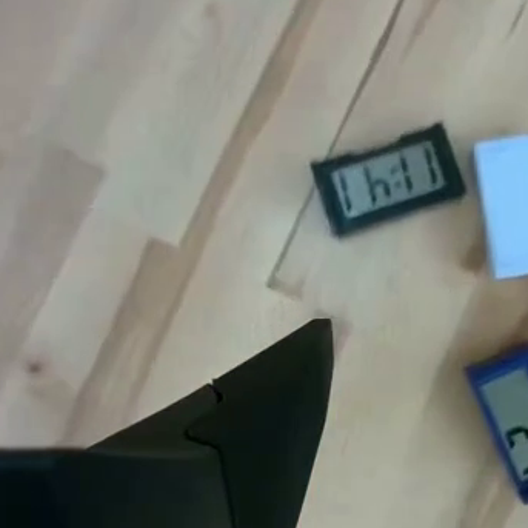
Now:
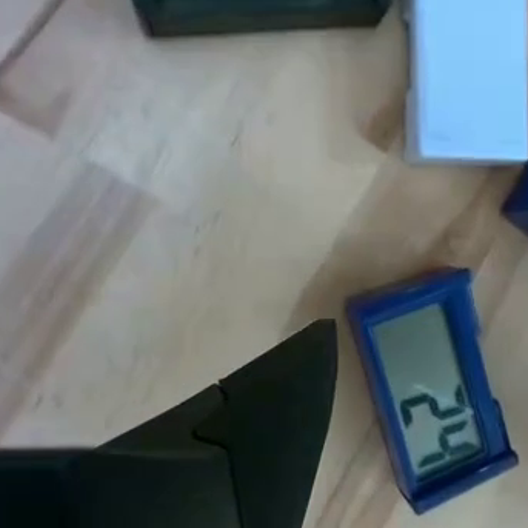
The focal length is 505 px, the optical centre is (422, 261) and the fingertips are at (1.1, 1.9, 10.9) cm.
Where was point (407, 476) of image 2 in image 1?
[516, 481]
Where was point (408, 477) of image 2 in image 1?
[517, 482]
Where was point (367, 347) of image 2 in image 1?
[479, 398]
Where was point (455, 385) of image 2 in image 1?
out of view
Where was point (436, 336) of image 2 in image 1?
[525, 388]
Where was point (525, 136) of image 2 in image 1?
out of view
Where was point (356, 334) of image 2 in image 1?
[472, 391]
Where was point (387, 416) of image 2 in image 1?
[497, 443]
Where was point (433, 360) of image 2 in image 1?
[524, 405]
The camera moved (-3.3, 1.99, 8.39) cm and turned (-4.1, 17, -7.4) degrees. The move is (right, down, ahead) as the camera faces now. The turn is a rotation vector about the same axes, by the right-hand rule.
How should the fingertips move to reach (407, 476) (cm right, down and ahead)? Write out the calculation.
Same point in image 1: (516, 481)
Lens distortion: small
With the camera's turn undone = (516, 481) rotated by (4.1, -17, 7.4) degrees = (339, 439)
Disparity in x = 339 - 407 = -68 px
Pixels from centre = 339 - 422 = -83 px
Depth = (focal length * move right - pixels from centre * move ahead) / disparity = (505 * (-3.3) - (-83) * 8.39) / (-68) = (-1666.5 - (-696.37)) / (-68) = -970.13 / (-68) = 14.3 cm
Right of the camera = (x - centre x) * depth / focal length = (407 - 422) * 14.3 / 505 = -0.4 cm
Down from the camera = (y - centre y) * depth / focal length = (476 - 261) * 14.3 / 505 = 6.1 cm
From the fingertips = (right, down, depth) - fingertips = (-0.4, 6.1, 14.3) - (1.1, 1.9, 10.9) = (-1.5, 4.2, 3.4) cm
Would closing now pinch that exact spot? no
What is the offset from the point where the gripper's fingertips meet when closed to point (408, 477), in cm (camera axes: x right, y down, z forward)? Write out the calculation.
Same point in image 1: (517, 482)
Lens distortion: small
With the camera's turn undone = (517, 482) rotated by (4.1, -17, 7.4) degrees = (340, 440)
Disparity in x = 340 - 408 = -68 px
Pixels from centre = 340 - 422 = -82 px
Depth = (focal length * move right - pixels from centre * move ahead) / disparity = (505 * (-3.3) - (-82) * 8.39) / (-68) = (-1666.5 - (-687.98)) / (-68) = -978.52 / (-68) = 14.4 cm
Right of the camera = (x - centre x) * depth / focal length = (408 - 422) * 14.4 / 505 = -0.4 cm
Down from the camera = (y - centre y) * depth / focal length = (477 - 261) * 14.4 / 505 = 6.2 cm
From the fingertips = (right, down, depth) - fingertips = (-0.4, 6.2, 14.4) - (1.1, 1.9, 10.9) = (-1.5, 4.3, 3.5) cm
Would closing now pinch that exact spot? no
